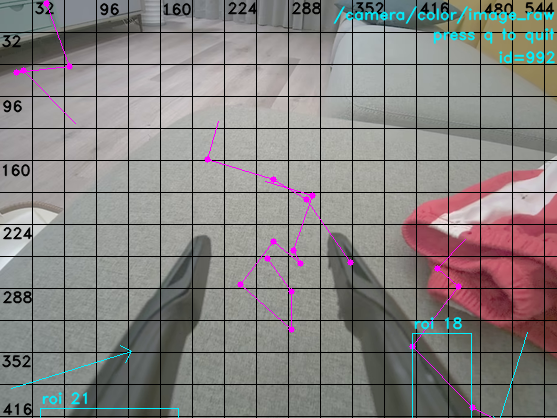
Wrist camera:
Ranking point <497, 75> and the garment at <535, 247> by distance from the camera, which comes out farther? point <497, 75>
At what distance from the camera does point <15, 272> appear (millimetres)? 212 millimeters
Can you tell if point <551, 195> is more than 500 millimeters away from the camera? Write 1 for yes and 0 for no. 0
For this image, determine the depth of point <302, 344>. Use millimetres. 175 millimeters
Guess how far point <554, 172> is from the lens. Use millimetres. 290 millimeters
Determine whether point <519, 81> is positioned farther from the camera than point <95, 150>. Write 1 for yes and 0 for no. 0
